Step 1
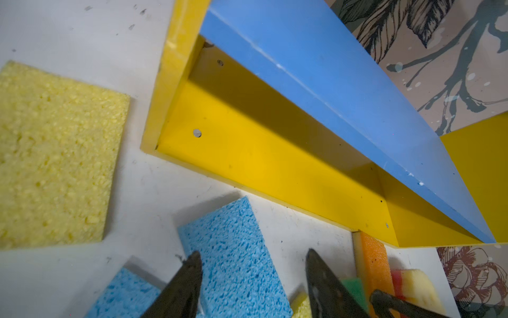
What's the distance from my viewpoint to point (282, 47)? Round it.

approx. 10 cm

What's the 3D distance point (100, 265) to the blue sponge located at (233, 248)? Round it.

approx. 10 cm

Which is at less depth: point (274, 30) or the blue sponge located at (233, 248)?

point (274, 30)

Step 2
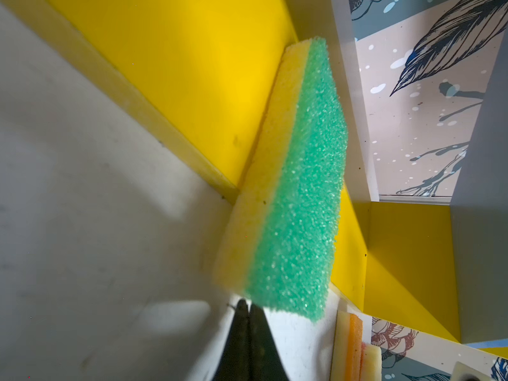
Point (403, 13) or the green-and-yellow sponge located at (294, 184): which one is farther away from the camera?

point (403, 13)

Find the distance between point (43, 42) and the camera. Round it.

approx. 5 cm

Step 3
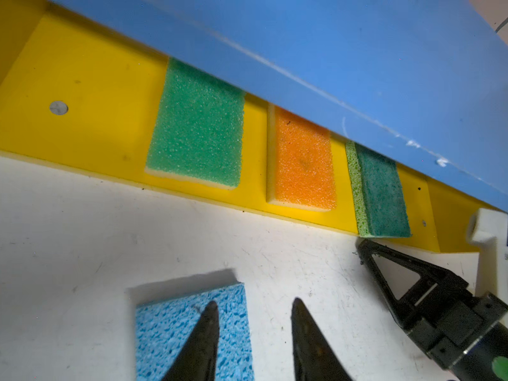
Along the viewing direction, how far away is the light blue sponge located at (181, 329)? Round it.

approx. 14 cm

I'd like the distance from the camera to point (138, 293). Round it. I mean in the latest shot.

approx. 15 cm

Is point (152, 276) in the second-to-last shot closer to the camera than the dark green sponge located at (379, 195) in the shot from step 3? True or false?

true

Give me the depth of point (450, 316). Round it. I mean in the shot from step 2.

approx. 32 cm

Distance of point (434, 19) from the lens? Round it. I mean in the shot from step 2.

approx. 34 cm

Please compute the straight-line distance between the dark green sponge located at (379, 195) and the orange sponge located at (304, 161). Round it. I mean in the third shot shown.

approx. 11 cm

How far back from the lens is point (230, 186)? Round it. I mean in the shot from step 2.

approx. 8 cm

